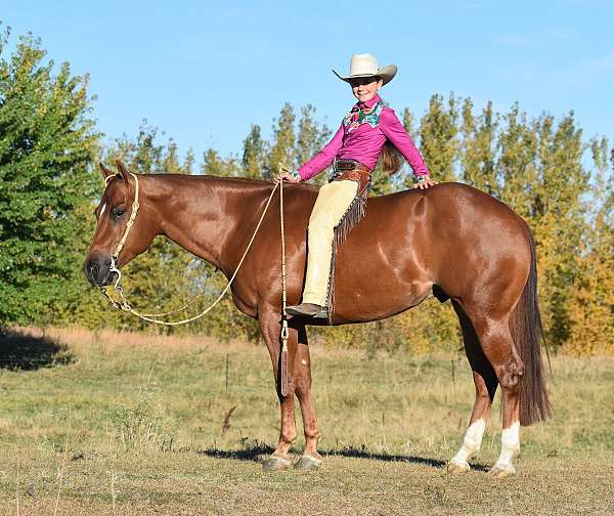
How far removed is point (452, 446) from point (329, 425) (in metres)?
3.94

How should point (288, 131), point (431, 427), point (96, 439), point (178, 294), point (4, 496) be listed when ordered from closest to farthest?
point (4, 496), point (96, 439), point (431, 427), point (178, 294), point (288, 131)

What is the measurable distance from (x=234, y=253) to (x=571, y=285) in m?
36.2

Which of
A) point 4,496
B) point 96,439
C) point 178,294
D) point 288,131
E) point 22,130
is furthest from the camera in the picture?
point 288,131

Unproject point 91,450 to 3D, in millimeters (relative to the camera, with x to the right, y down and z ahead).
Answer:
(-2115, 1894, 8500)

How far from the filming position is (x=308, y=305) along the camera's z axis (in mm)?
7141

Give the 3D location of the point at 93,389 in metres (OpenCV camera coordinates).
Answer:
(-5.30, 3.27, 21.52)

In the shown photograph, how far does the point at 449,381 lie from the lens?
21.9 meters

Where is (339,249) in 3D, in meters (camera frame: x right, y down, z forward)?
(0.27, -0.07, 7.37)

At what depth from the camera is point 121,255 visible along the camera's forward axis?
7.76 meters

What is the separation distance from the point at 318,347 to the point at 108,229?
23634mm

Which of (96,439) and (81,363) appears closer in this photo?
(96,439)

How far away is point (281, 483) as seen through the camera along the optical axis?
649cm

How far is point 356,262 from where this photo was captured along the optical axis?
7.37m

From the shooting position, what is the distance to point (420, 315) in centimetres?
3656

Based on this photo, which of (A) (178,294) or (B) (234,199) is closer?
(B) (234,199)

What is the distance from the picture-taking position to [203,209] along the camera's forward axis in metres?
7.86

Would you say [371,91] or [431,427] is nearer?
[371,91]

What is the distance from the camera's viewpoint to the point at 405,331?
36094mm

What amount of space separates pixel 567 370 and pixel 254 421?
10.3 metres

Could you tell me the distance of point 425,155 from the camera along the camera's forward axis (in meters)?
44.0

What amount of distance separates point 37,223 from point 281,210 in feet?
58.9

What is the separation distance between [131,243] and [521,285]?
3425mm
